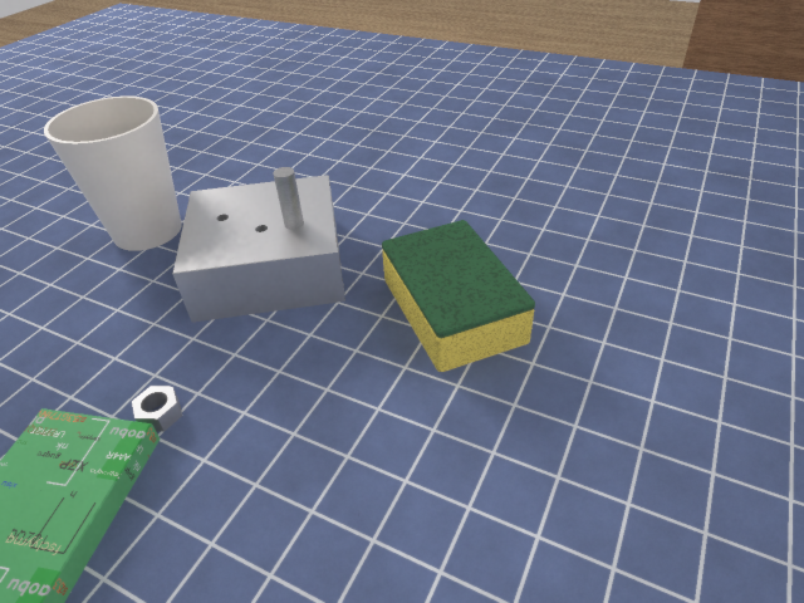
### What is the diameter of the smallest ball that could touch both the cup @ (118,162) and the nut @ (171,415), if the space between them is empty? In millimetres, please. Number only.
179

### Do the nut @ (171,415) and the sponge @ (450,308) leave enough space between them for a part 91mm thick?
Yes

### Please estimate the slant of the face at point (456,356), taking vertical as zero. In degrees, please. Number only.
0

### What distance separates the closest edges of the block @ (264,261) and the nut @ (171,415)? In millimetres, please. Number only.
74

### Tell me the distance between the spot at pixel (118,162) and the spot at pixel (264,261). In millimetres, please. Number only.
150

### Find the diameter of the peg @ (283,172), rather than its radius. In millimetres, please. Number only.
15

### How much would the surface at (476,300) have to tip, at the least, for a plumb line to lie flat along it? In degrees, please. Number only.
90

